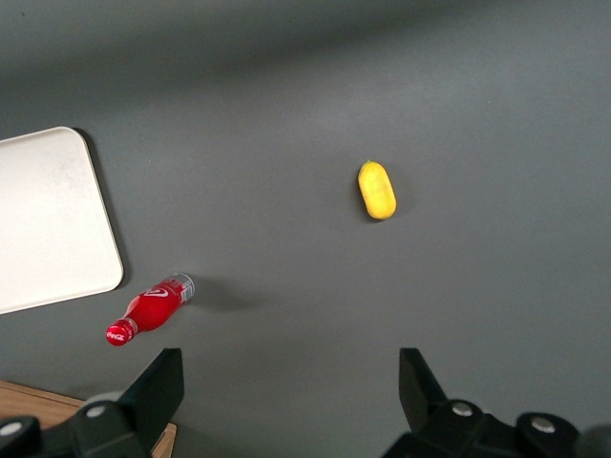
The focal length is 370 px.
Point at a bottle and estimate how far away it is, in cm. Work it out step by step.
Position in the image: (154, 305)
Edges: (138, 296), (161, 325)
Span in pixels = sqrt((161 - 138)^2 + (325 - 296)^2) = 37 px
Actual span ≈ 5.0 cm
Distance = focal length * actual span / span in pixels = 370 * 5.0 / 37 = 50.0 cm
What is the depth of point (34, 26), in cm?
55.0
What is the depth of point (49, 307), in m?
0.608
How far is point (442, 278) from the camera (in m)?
0.597
